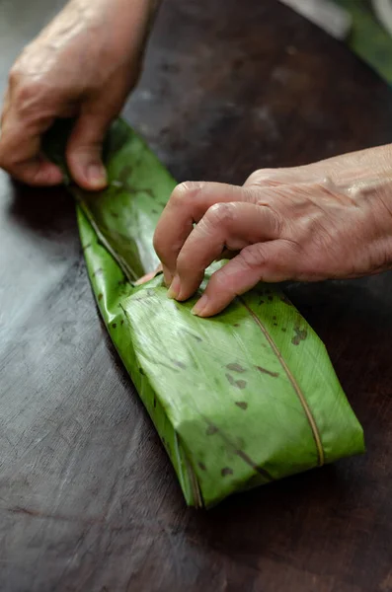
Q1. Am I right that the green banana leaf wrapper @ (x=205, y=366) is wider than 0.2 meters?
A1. No.

